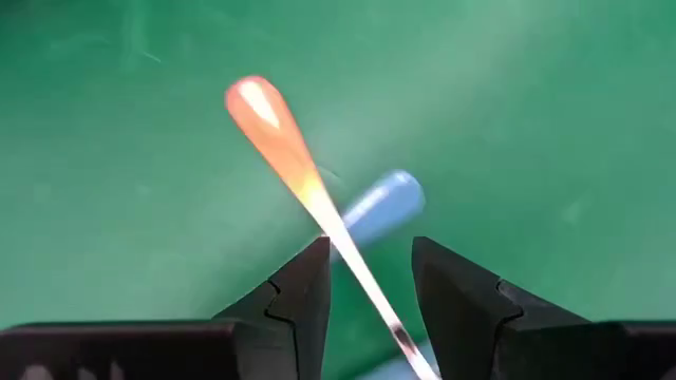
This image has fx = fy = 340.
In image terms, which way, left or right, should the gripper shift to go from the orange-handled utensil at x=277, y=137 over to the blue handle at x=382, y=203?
right
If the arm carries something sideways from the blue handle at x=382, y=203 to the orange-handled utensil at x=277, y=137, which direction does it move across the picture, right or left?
left
